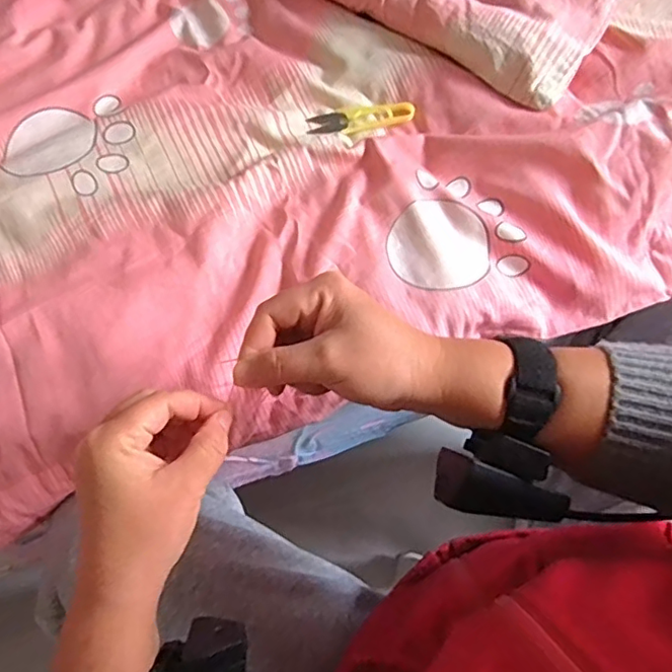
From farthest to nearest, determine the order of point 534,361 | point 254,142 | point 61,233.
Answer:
point 254,142, point 61,233, point 534,361

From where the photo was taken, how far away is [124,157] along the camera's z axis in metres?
0.49

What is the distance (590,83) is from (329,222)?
0.26 meters

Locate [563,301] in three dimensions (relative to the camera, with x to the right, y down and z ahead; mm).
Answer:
(181, -28, 482)

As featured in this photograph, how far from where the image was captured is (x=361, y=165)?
0.49 m

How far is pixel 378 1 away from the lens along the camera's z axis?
0.53m

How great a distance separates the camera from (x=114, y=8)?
553 mm

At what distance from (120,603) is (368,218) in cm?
31.5

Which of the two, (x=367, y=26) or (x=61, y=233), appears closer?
(x=61, y=233)

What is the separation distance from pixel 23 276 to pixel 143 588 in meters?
0.29

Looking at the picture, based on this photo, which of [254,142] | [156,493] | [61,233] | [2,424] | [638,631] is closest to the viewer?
[638,631]

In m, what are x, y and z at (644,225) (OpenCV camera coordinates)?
(0.246, -0.089, 0.485)

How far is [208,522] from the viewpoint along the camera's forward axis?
18.07 inches

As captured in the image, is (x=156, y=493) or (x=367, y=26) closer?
(x=156, y=493)

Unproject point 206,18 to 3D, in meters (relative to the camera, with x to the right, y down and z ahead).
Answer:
(-0.127, -0.310, 0.561)

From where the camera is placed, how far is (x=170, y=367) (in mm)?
433

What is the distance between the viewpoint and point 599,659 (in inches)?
8.77

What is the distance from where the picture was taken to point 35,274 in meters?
0.46

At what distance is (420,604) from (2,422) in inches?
12.55

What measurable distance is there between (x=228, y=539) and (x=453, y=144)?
14.47 inches

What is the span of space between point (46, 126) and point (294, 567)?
1.444ft

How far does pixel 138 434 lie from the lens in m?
0.30

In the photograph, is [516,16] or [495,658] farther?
[516,16]
